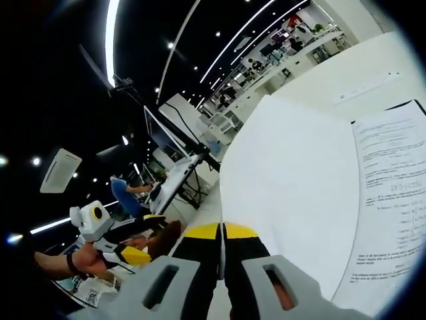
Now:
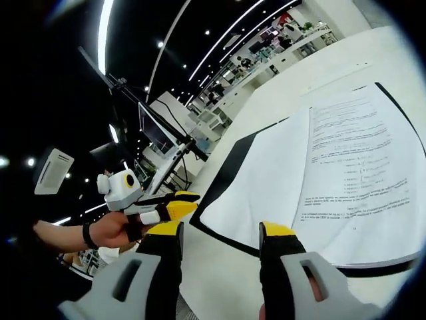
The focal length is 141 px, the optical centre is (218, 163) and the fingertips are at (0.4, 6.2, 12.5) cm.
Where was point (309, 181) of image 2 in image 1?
[362, 231]
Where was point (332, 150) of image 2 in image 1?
[389, 190]
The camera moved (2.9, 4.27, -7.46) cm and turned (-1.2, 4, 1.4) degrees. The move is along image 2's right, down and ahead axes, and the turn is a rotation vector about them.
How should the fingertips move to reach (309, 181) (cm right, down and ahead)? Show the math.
Same point in image 1: (362, 231)
Lens distortion: too large to triangulate
Depth ≈ 15.6 cm
Right of the camera ≈ 11.9 cm
Down from the camera ≈ 2.4 cm
Offset = (right, down, depth) - fingertips = (11.9, 2.4, 15.6) - (0.4, 6.2, 12.5) = (11.5, -3.8, 3.1) cm
If I closed now, would that point be between the fingertips? no
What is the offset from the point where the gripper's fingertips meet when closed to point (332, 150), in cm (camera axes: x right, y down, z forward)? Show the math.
Same point in image 1: (389, 190)
Lens distortion: too large to triangulate
Depth ≈ 14.8 cm
Right of the camera ≈ 15.9 cm
Down from the camera ≈ -1.8 cm
Offset = (right, down, depth) - fingertips = (15.9, -1.8, 14.8) - (0.4, 6.2, 12.5) = (15.5, -8.0, 2.3) cm
If I closed now, would that point be between the fingertips? no
